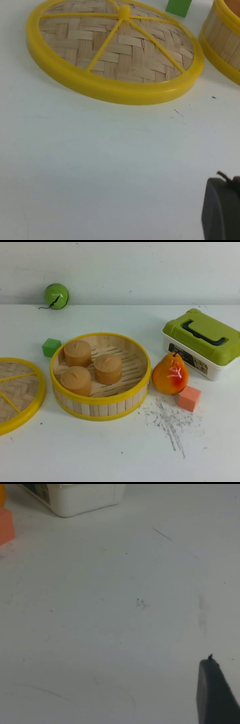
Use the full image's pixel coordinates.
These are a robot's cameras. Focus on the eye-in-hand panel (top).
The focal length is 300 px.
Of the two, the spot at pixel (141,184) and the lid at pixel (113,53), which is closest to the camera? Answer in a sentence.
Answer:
Of the spot at pixel (141,184) and the lid at pixel (113,53), the lower depth value goes to the spot at pixel (141,184).
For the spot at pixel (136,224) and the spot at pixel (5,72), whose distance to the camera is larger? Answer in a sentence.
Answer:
Between the spot at pixel (136,224) and the spot at pixel (5,72), the object deeper in the scene is the spot at pixel (5,72).
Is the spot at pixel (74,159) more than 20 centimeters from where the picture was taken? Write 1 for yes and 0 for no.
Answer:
1
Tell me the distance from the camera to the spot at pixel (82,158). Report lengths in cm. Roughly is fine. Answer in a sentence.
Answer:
The distance between the camera and the spot at pixel (82,158) comes out to 25 centimeters.
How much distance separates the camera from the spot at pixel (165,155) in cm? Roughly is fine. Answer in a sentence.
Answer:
The spot at pixel (165,155) lies at roughly 28 centimeters from the camera.
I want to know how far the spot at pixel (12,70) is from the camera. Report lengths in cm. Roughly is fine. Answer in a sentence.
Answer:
The z-distance from the camera to the spot at pixel (12,70) is 31 centimeters.
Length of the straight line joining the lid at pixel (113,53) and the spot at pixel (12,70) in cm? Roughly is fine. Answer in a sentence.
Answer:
The lid at pixel (113,53) and the spot at pixel (12,70) are 11 centimeters apart.
